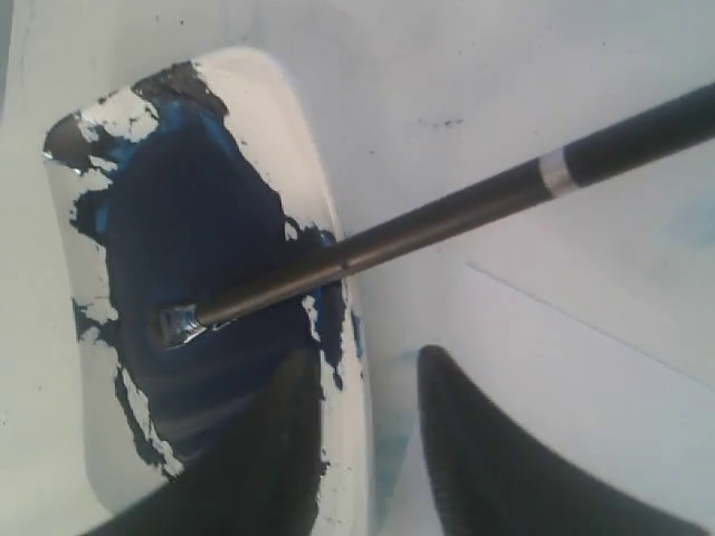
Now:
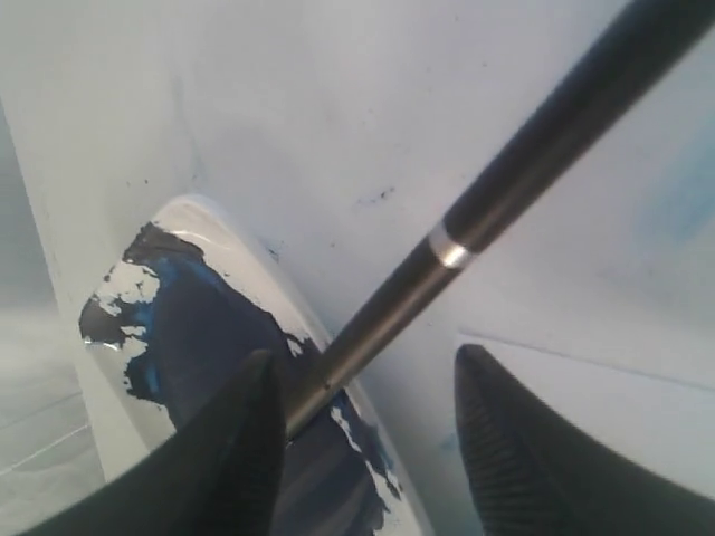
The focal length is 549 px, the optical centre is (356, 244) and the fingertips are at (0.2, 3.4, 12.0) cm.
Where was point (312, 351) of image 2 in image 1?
[312, 241]
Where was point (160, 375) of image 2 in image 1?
[112, 217]
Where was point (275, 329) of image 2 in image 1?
[276, 210]
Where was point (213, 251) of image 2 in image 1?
[242, 115]
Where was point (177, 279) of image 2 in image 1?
[179, 129]
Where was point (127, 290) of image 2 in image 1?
[116, 122]
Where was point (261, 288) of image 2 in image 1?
[280, 167]
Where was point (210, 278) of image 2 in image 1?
[222, 140]
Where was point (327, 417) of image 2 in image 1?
[297, 303]
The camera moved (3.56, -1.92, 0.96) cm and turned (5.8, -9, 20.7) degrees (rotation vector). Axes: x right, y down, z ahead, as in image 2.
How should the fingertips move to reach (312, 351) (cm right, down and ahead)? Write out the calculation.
Same point in image 1: (312, 241)
Lens distortion: small
With the camera's turn undone = (312, 241) rotated by (-5.8, 9, -20.7) degrees = (408, 296)
Parallax in x = 408 - 312 = 96 px
Pixels from centre = 408 - 356 = 52 px
Depth = (focal length * move right - pixels from centre * move ahead) / parallax = (549 * 3.56 - 52 * 0.96) / 96 = (1954.44 - 49.92) / 96 = 1904.52 / 96 = 19.8 cm
Right of the camera = (x - centre x) * depth / focal length = (312 - 356) * 19.8 / 549 = -1.6 cm
Down from the camera = (y - centre y) * depth / focal length = (351 - 244) * 19.8 / 549 = 3.9 cm
From the fingertips = (right, down, depth) - fingertips = (-1.6, 3.9, 19.8) - (0.2, 3.4, 12.0) = (-1.8, 0.5, 7.8) cm
Would the fingertips close on that exact spot? no
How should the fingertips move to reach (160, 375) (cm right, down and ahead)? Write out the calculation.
Same point in image 1: (112, 217)
Lens distortion: small
With the camera's turn undone = (112, 217) rotated by (-5.8, 9, -20.7) degrees = (222, 341)
Parallax in x = 222 - 160 = 62 px
Pixels from centre = 222 - 356 = -134 px
Depth = (focal length * move right - pixels from centre * move ahead) / parallax = (549 * 3.56 - (-134) * 0.96) / 62 = (1954.44 - (-128.64)) / 62 = 2083.08 / 62 = 33.6 cm
Right of the camera = (x - centre x) * depth / focal length = (160 - 356) * 33.6 / 549 = -12.0 cm
Down from the camera = (y - centre y) * depth / focal length = (375 - 244) * 33.6 / 549 = 8.0 cm
From the fingertips = (right, down, depth) - fingertips = (-12.0, 8.0, 33.6) - (0.2, 3.4, 12.0) = (-12.2, 4.6, 21.6) cm
Would the fingertips close on that exact spot? no
